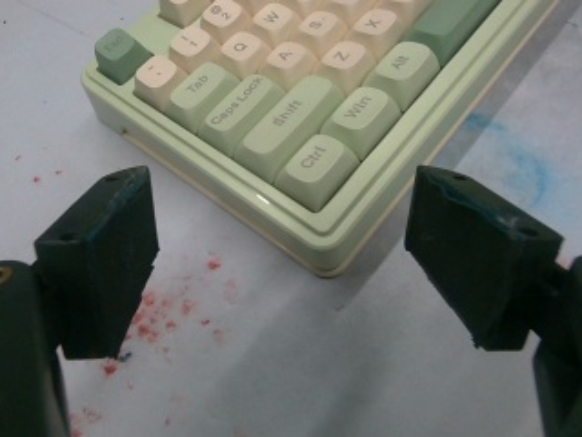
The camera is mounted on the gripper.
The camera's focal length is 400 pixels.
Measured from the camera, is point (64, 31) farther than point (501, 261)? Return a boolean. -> True
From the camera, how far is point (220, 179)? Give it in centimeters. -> 13 centimetres.
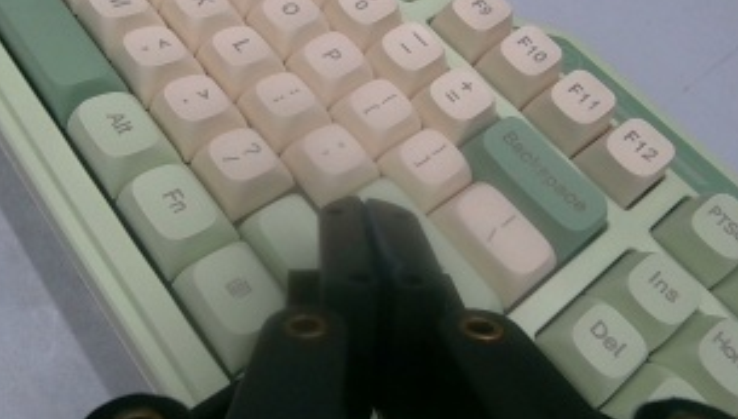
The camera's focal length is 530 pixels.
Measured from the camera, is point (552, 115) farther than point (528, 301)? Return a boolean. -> True
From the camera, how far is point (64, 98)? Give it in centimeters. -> 11 centimetres.
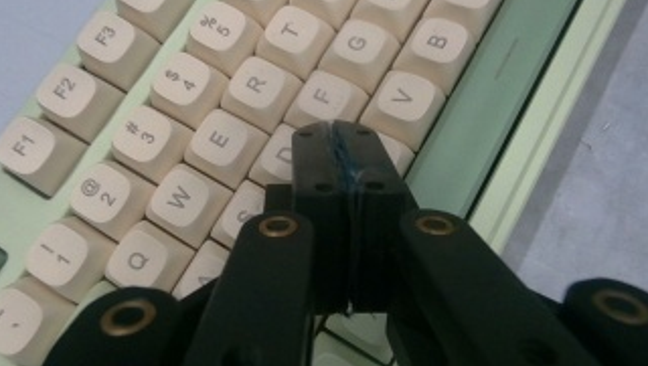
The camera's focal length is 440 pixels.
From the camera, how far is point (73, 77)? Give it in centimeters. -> 12 centimetres.
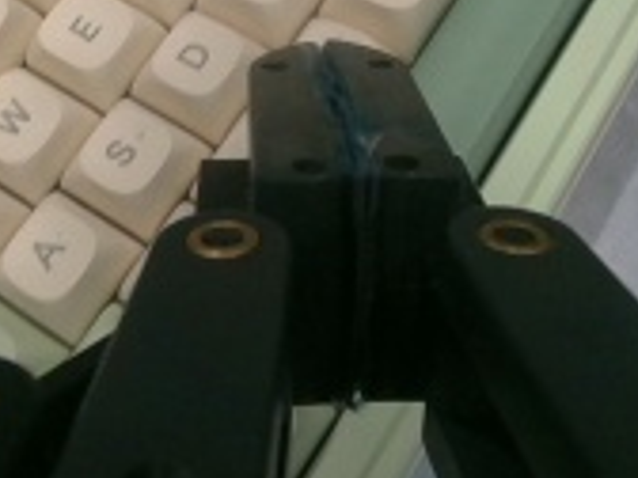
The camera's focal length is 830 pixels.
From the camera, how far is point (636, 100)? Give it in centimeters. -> 15 centimetres.
